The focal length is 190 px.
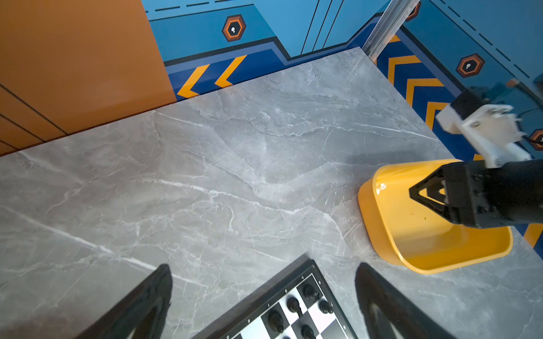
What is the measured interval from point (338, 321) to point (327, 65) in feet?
1.74

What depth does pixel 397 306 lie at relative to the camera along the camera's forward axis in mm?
67

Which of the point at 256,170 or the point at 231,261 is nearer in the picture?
the point at 231,261

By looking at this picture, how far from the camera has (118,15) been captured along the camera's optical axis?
0.25m

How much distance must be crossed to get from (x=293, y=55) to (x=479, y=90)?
0.36 meters

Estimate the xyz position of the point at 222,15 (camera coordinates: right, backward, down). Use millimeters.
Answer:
(-71, -318, -236)

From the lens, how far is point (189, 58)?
354mm

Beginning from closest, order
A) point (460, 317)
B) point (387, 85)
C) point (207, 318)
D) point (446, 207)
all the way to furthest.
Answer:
point (446, 207)
point (207, 318)
point (460, 317)
point (387, 85)

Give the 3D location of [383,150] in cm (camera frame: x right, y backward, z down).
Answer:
(27.1, -43.7, -3.4)

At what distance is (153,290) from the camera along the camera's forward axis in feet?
0.26

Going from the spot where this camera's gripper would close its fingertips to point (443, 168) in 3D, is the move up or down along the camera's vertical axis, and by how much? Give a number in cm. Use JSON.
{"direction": "up", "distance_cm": 4.8}

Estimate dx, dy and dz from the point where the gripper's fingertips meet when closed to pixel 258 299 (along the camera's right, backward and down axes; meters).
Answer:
(-0.008, -0.196, 0.139)

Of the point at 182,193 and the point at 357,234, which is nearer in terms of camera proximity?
the point at 182,193

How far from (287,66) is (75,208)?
0.51m

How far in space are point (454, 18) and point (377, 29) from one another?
16.5 centimetres

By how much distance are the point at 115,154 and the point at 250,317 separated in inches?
13.21

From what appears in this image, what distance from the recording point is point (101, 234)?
0.29 metres

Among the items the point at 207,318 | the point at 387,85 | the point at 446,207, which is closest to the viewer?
the point at 446,207

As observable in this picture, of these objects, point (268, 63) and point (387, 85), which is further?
point (387, 85)

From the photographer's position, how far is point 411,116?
0.49 meters

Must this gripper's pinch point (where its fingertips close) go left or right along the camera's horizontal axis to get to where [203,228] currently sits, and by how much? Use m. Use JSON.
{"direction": "left", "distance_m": 0.101}

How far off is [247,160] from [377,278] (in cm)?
31.0

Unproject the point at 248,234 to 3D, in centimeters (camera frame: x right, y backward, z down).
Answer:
(-2.8, -32.3, 10.9)

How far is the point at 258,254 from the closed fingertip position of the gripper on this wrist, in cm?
23.6

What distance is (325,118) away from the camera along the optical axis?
0.45 meters

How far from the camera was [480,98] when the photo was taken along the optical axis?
213mm

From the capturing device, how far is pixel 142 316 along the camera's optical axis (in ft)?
0.24
